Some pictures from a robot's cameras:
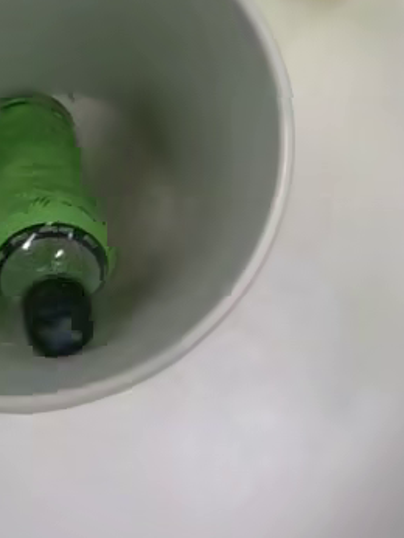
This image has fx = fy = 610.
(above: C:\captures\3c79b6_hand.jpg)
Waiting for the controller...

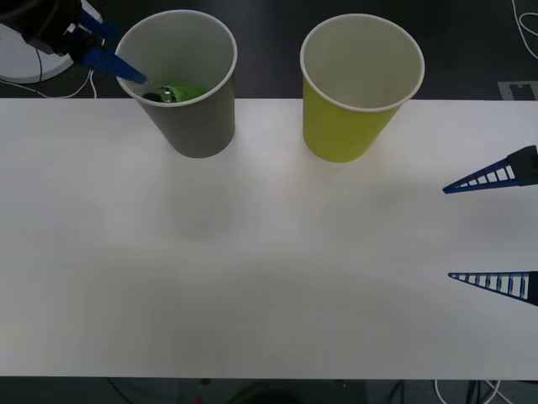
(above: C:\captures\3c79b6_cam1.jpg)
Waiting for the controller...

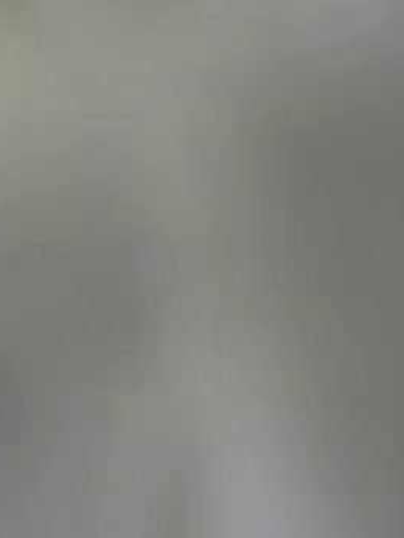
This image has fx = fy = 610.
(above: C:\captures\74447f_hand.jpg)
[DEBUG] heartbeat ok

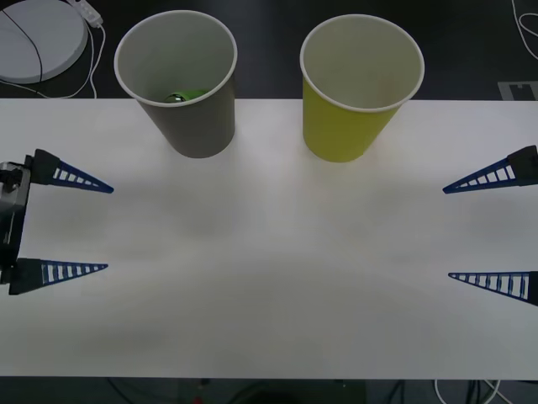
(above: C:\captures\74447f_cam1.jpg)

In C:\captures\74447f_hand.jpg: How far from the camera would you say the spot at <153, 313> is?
Roughly 382 mm.
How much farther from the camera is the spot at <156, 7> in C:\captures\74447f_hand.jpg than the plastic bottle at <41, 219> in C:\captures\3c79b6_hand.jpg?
179 mm.
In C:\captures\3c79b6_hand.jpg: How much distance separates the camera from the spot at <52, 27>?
Roughly 343 mm.
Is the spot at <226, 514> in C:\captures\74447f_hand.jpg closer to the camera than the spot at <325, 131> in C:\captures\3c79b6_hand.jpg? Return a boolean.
True
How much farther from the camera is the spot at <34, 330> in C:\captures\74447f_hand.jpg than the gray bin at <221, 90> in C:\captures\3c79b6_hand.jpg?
85 mm.
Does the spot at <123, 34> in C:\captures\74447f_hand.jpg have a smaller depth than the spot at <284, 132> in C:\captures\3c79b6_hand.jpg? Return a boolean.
False
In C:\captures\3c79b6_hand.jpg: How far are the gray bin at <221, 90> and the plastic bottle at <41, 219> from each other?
Roughly 109 mm.
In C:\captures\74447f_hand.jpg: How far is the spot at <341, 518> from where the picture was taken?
Roughly 339 mm.
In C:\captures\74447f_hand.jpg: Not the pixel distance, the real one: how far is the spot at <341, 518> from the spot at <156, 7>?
Roughly 386 mm.
